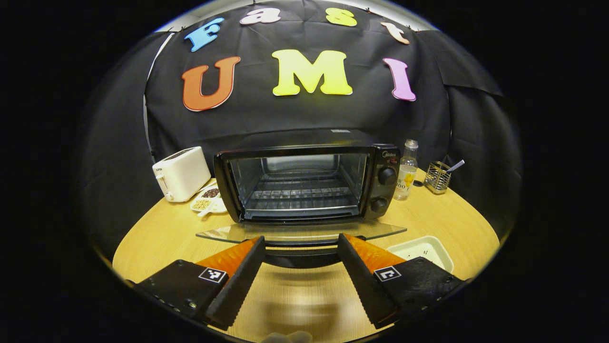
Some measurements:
How much further from the camera does point (275, 121) appear to be than point (250, 196)? No need to be exact.

Depth-wise, point (275, 121) exceeds point (250, 196) by 22 cm.

When you look at this picture and think about how far things are from the camera, which would you say is nearer, point (176, 213) or point (362, 244)?

Looking at point (176, 213) and point (362, 244), what sits nearer the lens is point (362, 244).

i need the depth for point (328, 112)
No need to be exact.

The estimated depth of point (328, 112) from the camera is 55 cm.

